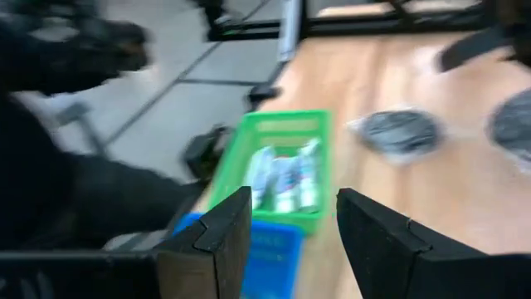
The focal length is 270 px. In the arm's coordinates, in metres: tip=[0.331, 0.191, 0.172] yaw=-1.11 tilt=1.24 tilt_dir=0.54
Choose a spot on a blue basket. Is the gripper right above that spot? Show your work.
Blue basket: pixel (274, 257)
Where the gripper would land: below the image
Gap right in the image ≈ -0.039 m
Gap up in the image ≈ 0.054 m
Image right, in the arm's axes = (cos(yaw), sin(yaw)) = (cos(-1.11), sin(-1.11)) = (0.445, -0.896)
Image up, in the arm's axes = (-sin(yaw), cos(yaw)) = (0.896, 0.445)
Move = gap right × image right + gap up × image up = -0.039 × (0.445, -0.896) + 0.054 × (0.896, 0.445) = (0.031, 0.059) m
Target = tip + move = (0.331, 0.191) + (0.031, 0.059) = (0.362, 0.250) m
Length of the move = √(0.031² + 0.059²) = 0.067 m
Lined up (within 0.02 m)? 0.067 ≥ 0.02, so no
